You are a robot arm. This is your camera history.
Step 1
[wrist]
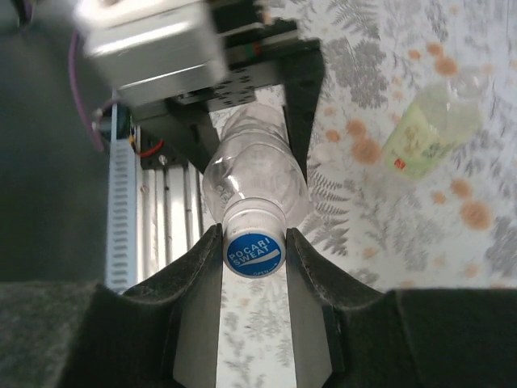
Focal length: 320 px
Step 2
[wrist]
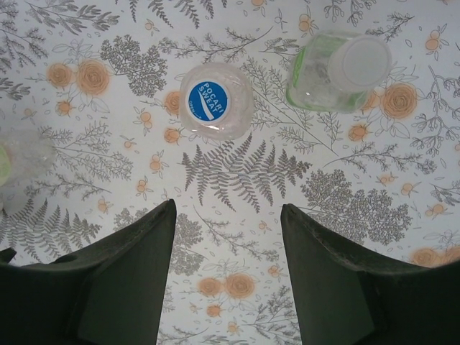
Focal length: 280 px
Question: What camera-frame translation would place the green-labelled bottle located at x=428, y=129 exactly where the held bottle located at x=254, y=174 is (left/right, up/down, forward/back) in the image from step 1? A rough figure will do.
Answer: 0.16m to the left / 0.05m down / 0.13m back

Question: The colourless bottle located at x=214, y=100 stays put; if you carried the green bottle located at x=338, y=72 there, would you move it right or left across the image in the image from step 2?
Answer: left

